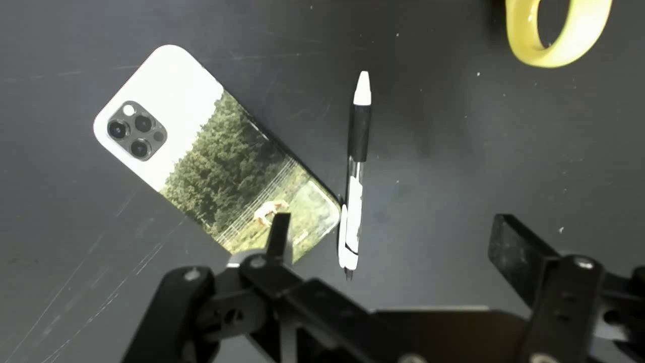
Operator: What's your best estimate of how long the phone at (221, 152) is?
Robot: 151 millimeters.
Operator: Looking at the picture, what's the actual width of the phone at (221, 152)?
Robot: 73 millimeters.
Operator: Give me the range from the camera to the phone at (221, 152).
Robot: 224 millimeters.
